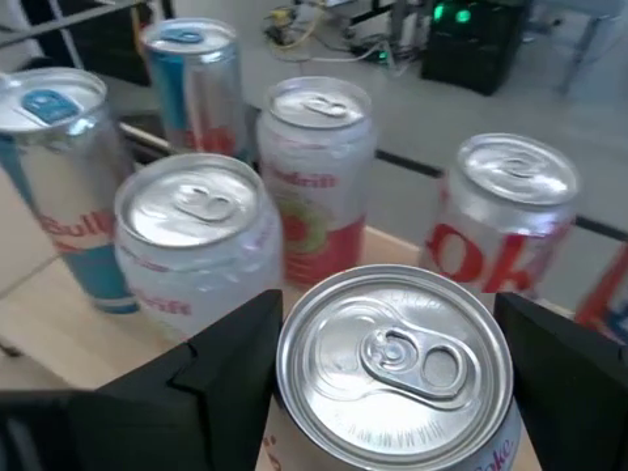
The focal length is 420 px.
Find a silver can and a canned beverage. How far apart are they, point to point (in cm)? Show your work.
Silver can: pixel (504, 220), depth: about 18.3 cm
Canned beverage: pixel (47, 126), depth: about 17.6 cm
Offset across the image: about 19.8 cm
Depth offset = 18.3 - 17.6 = 0.7 cm
Distance = sqrt(offset across the image^2 + depth offset^2) = sqrt(19.8^2 + 0.7^2) = 19.8 cm
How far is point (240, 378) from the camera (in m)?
0.075
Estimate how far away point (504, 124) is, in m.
2.407
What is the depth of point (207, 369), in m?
0.065
